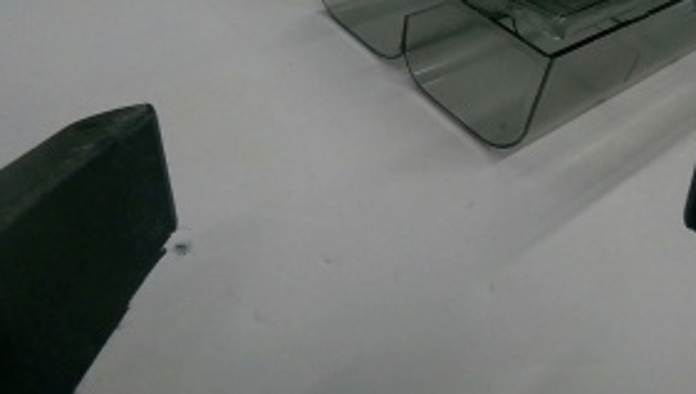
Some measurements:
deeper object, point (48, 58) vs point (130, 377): Point (48, 58)
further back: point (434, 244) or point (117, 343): Point (434, 244)
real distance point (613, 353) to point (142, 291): 12.3 cm
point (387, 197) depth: 16.9 cm
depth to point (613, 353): 13.7 cm
